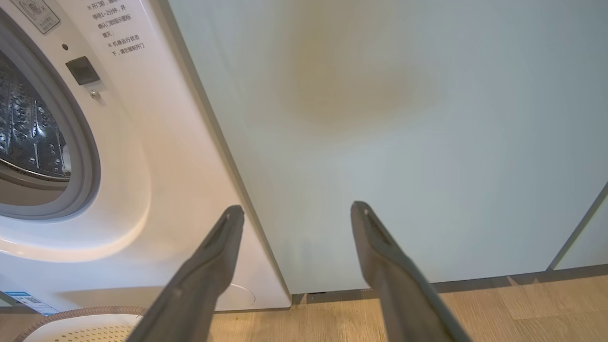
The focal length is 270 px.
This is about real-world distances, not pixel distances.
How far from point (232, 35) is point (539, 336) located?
0.609 meters

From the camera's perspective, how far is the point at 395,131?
0.251 m

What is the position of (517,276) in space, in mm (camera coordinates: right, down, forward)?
(406, 202, 489)

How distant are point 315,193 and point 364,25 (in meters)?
0.172

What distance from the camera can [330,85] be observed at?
22.4 centimetres

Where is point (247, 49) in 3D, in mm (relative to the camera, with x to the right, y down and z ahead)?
(-44, -95, 205)

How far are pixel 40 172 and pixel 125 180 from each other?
0.750 ft

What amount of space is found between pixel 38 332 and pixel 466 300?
2.498 ft

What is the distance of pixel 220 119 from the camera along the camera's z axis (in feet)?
0.793

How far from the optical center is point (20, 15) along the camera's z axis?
7.86 inches

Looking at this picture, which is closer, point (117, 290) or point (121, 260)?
point (121, 260)

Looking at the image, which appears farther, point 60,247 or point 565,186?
point 60,247

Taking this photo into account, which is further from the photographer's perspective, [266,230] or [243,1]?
[266,230]

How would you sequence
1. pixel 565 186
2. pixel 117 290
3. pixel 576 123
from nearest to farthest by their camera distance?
pixel 576 123
pixel 565 186
pixel 117 290

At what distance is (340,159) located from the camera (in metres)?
0.270

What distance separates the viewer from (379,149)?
263 mm

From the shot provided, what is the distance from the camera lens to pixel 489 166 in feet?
0.911

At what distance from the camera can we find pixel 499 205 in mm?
314

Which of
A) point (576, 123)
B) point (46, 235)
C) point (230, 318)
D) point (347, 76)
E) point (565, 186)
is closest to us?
point (347, 76)

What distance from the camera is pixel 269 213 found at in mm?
319

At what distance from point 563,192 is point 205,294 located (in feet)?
1.328

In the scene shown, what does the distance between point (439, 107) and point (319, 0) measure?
13.7 centimetres

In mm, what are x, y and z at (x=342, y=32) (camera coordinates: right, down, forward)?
(28, -104, 199)
